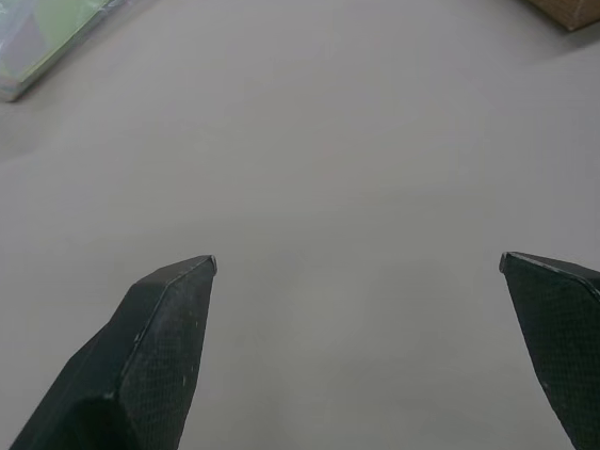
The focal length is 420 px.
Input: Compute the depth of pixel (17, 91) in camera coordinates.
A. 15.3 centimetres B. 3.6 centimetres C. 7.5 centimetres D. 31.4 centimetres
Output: D
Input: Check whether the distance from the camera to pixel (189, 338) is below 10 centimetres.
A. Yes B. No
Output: A
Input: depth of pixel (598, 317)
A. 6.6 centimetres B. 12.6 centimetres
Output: A
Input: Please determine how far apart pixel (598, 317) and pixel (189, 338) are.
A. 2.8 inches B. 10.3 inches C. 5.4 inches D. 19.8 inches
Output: A
